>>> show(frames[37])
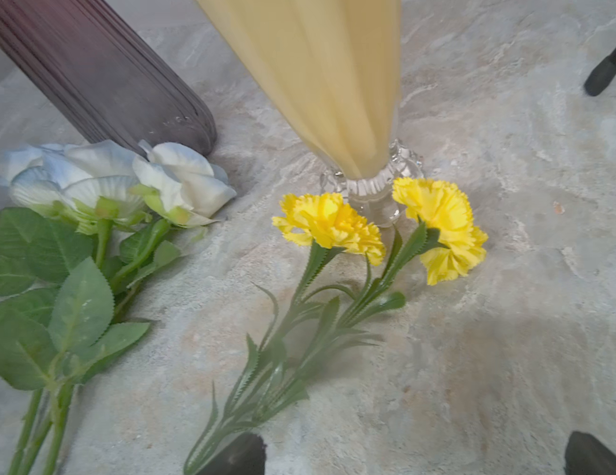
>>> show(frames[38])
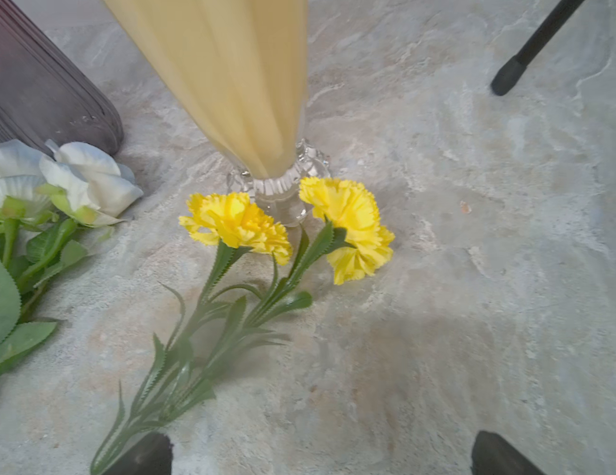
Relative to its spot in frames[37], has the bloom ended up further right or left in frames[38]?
left
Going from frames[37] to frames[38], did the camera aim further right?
yes
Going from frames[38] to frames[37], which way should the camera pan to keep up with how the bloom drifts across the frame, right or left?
right
